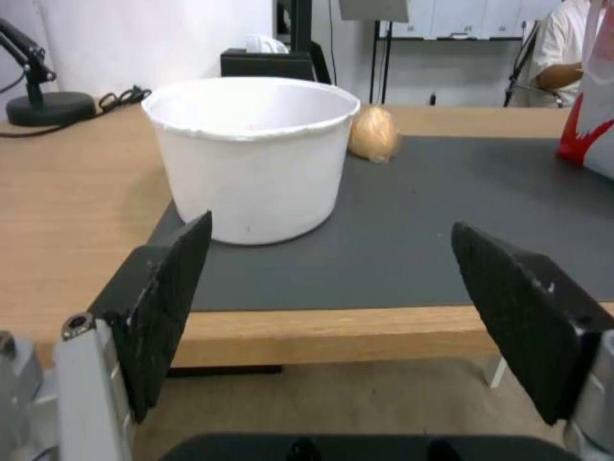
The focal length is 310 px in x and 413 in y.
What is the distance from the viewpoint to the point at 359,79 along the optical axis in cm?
305.1

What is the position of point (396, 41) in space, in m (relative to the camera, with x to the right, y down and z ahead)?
(0.851, -1.366, 2.951)

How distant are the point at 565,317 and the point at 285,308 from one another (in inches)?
8.16

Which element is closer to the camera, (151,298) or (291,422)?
(151,298)

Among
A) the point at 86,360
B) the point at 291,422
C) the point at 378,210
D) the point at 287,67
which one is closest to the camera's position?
the point at 86,360

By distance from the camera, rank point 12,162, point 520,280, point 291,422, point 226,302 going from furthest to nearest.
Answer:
point 291,422
point 12,162
point 226,302
point 520,280

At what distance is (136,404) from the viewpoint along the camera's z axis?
0.080 m

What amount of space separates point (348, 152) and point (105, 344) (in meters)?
0.478

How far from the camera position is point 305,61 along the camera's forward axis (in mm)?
677

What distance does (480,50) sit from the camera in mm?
3049

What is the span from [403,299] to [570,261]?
18.2cm

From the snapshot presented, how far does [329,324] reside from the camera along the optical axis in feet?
0.837

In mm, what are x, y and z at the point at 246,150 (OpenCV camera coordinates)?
(-51, -52, 264)

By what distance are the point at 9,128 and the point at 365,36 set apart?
285.5 centimetres

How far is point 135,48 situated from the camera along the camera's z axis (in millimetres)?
758

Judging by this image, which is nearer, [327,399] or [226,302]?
[226,302]

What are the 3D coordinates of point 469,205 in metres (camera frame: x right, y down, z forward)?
(0.205, -0.025, 0.389)

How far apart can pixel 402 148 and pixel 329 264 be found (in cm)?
30.8

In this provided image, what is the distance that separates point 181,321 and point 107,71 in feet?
2.862

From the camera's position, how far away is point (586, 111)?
46.6cm

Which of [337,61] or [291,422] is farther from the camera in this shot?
[337,61]

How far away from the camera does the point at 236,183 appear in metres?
0.280

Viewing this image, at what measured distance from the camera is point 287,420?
1089 millimetres
